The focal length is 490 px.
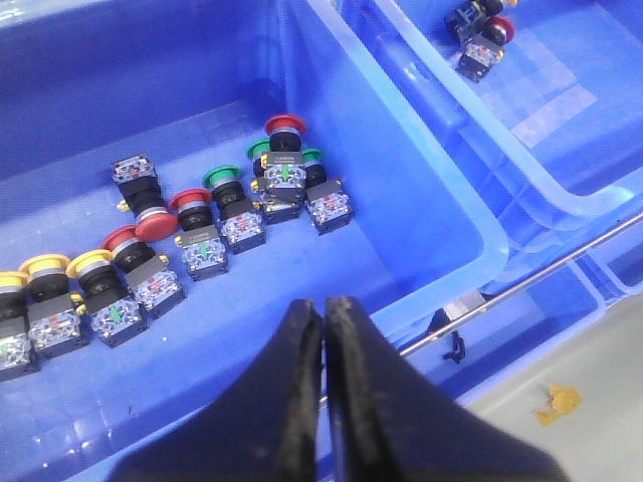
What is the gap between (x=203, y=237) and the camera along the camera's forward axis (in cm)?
42.7

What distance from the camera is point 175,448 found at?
63mm

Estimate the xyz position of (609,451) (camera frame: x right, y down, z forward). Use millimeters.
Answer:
(666, 540, 1149)

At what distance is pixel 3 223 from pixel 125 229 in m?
0.12

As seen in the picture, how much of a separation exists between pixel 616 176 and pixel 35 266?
1.893ft

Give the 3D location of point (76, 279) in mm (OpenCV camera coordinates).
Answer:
(-207, 51, 419)

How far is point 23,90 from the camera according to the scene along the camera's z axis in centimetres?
39.4

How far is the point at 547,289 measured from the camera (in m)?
1.02

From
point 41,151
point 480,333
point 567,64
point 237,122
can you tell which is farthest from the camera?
point 480,333

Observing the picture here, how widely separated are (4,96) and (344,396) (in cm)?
41.0

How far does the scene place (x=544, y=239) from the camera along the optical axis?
369 millimetres

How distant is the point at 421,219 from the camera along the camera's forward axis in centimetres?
36.0

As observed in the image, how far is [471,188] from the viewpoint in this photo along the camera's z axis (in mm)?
314

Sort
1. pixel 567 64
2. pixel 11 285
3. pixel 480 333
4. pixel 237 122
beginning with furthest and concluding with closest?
pixel 480 333 → pixel 567 64 → pixel 237 122 → pixel 11 285

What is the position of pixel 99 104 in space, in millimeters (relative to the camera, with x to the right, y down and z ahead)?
(-199, -102, 445)

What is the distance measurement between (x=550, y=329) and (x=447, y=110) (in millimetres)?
797

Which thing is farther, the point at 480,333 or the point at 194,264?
the point at 480,333

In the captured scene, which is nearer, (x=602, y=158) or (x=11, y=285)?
(x=11, y=285)

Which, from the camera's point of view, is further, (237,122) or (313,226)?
(237,122)

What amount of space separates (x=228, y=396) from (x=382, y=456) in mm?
27

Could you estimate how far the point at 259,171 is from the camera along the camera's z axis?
1.514ft

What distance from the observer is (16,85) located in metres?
0.39

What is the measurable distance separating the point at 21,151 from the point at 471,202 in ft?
1.28
